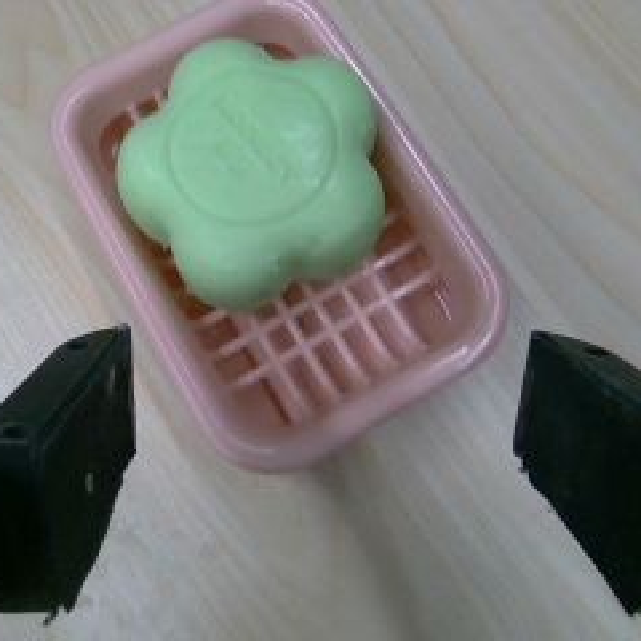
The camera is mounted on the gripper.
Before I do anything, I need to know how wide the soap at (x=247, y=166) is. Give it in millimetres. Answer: 60 millimetres
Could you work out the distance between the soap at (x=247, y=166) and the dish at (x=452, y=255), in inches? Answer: 2.4 inches
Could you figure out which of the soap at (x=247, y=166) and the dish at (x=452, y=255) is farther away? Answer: The dish
